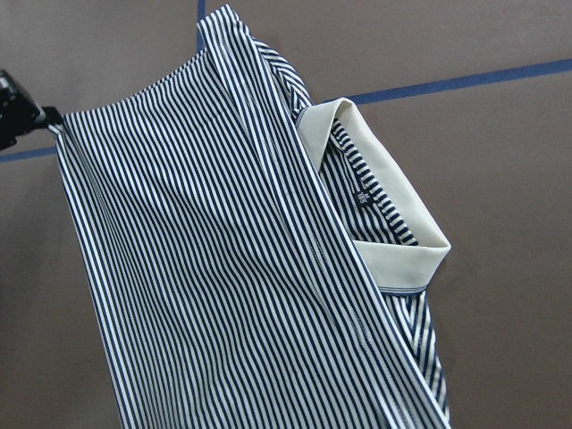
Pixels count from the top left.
Question: Checking: how far is the spot at 18,181 from my camera right now?
Answer: 525 millimetres

Question: Depth difference? the spot at 148,82 vs. the spot at 374,414.
Answer: 186 millimetres

Question: Has the spot at 402,347 got more than 210 millimetres of space between it and the camera?
Answer: yes

Question: Please compare the spot at 179,42 and the spot at 218,53 and say which is nearer to the camera.
Answer: the spot at 218,53

